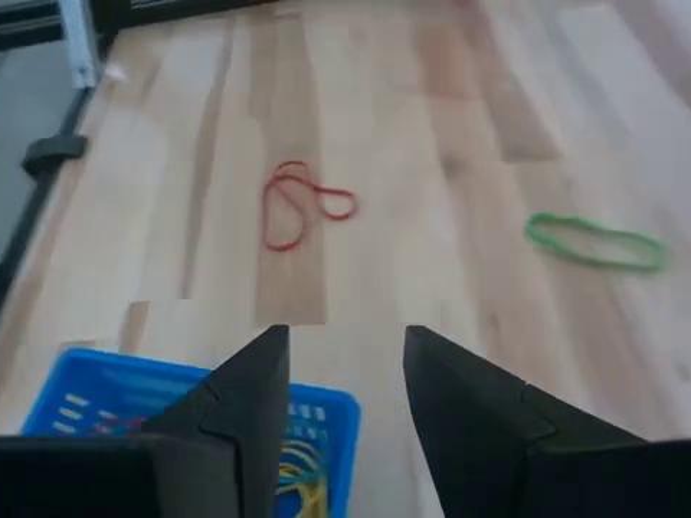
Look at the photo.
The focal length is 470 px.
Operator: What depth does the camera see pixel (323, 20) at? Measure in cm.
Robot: 48.3 cm from the camera.
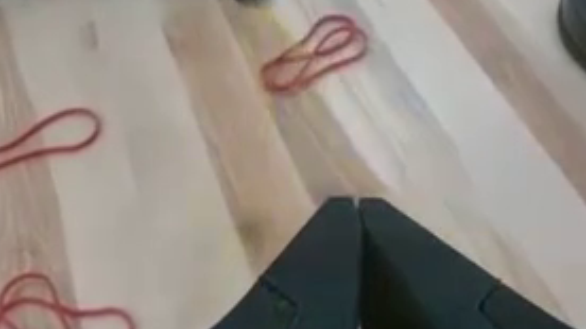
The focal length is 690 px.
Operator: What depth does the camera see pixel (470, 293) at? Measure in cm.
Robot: 7.3 cm from the camera.
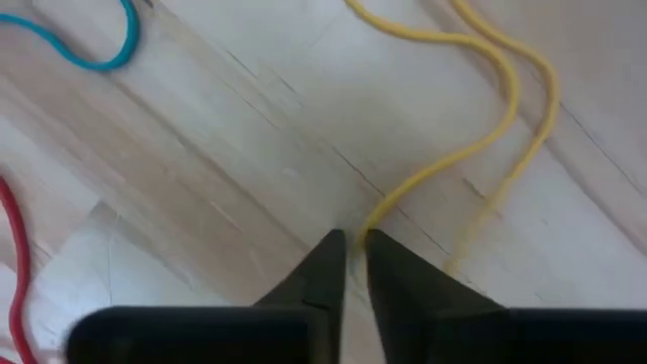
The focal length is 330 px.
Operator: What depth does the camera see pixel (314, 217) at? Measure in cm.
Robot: 9.9 cm from the camera.
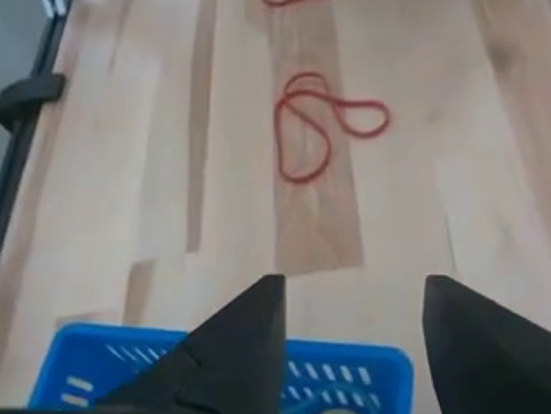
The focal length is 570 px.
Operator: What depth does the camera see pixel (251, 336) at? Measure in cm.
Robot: 7.8 cm from the camera.
